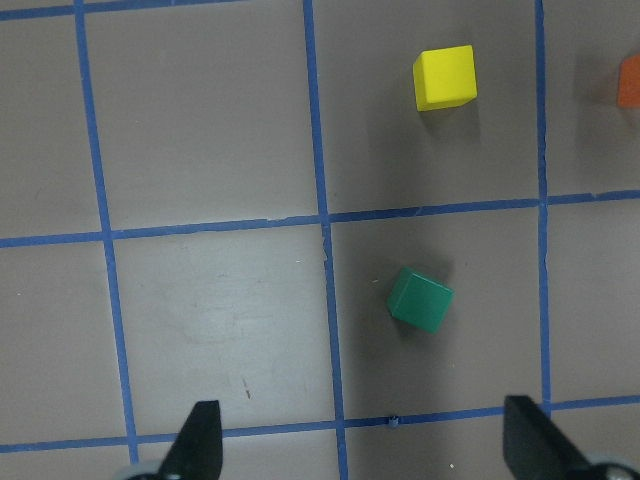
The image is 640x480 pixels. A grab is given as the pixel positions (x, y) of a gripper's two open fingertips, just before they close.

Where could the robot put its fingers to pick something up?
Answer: [[384, 279], [450, 311]]

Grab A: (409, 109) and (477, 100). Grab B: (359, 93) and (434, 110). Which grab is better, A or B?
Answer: A

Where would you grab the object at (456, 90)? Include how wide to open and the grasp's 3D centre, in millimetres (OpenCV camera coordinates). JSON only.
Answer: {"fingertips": [[436, 40], [444, 123]], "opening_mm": 83, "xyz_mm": [121, -163, 475]}

